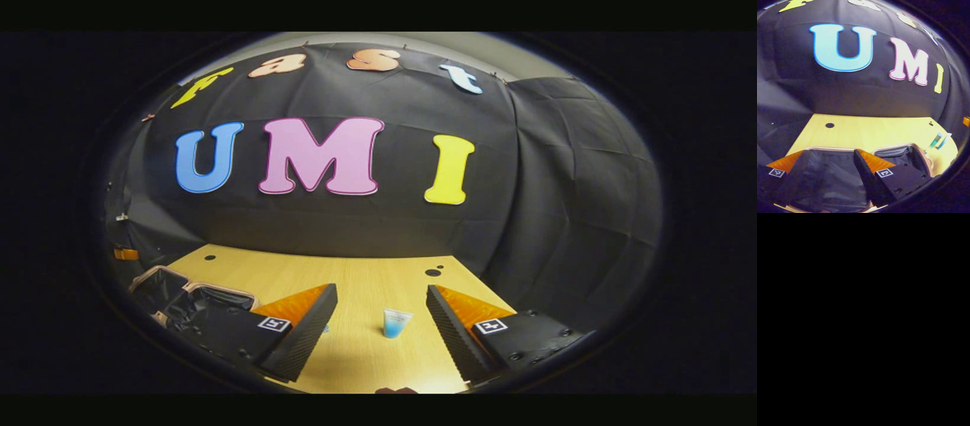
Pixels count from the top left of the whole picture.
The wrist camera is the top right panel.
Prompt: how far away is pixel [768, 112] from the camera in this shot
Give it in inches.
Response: 12.9in

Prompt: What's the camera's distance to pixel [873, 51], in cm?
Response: 39.4cm

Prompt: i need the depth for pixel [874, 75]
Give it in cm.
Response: 47.3cm

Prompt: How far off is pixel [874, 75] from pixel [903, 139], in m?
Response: 0.425m

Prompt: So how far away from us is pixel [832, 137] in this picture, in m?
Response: 0.435m

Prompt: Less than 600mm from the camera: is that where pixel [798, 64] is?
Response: yes

